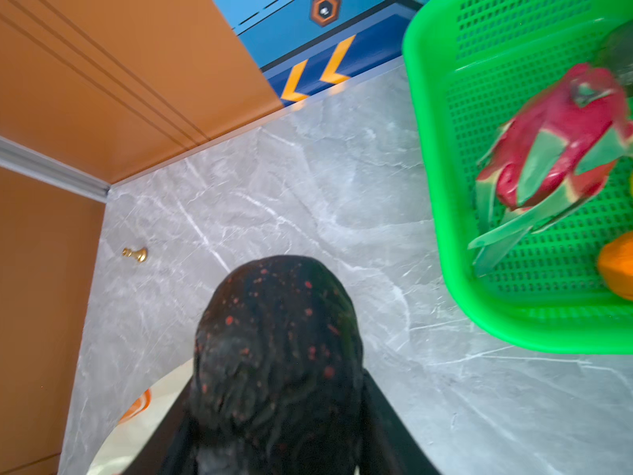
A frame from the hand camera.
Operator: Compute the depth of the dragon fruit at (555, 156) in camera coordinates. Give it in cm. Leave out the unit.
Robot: 24.9
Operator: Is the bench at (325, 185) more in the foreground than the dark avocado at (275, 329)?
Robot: no
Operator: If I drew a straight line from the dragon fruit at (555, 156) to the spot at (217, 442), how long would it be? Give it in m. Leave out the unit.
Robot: 0.312
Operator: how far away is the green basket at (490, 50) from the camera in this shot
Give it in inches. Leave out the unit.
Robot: 14.9
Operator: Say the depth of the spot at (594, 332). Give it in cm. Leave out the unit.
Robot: 21.9
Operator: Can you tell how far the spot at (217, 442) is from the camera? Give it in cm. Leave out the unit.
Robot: 6.0
